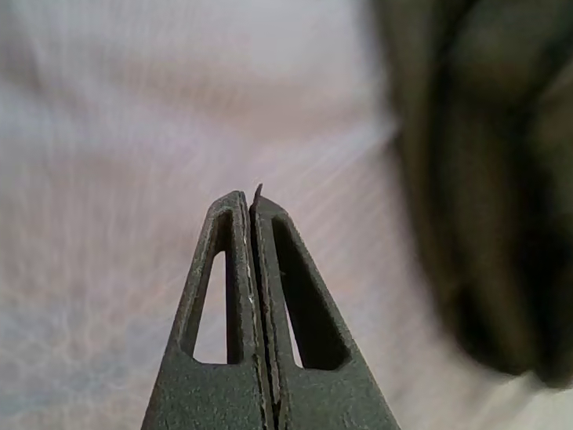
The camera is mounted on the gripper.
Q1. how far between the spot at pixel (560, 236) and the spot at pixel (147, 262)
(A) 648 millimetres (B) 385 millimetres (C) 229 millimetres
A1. (C) 229 millimetres

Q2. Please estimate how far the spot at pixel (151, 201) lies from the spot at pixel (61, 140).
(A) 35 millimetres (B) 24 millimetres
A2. (A) 35 millimetres

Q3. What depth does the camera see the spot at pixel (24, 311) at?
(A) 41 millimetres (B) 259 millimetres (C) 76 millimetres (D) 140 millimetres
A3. (D) 140 millimetres

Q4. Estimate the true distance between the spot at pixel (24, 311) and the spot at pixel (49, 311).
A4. 7 millimetres

